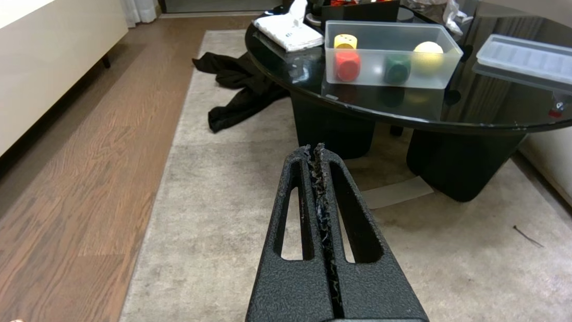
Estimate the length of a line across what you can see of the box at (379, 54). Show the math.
True size ≈ 24.8 cm
Edge pixels: (325, 52), (460, 57)
Size in pixels = sqrt((460 - 325)^2 + (57 - 52)^2) = 135 px
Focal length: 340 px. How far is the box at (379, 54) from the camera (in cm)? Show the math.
Distance from the camera = focal length * true size / size in pixels = 340 * 24.8 / 135 = 62.5 cm
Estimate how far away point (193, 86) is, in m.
1.585
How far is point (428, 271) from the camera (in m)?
0.833
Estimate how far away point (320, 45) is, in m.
0.851
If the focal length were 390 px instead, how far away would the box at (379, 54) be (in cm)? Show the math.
Distance from the camera = focal length * true size / size in pixels = 390 * 24.8 / 135 = 71.6 cm
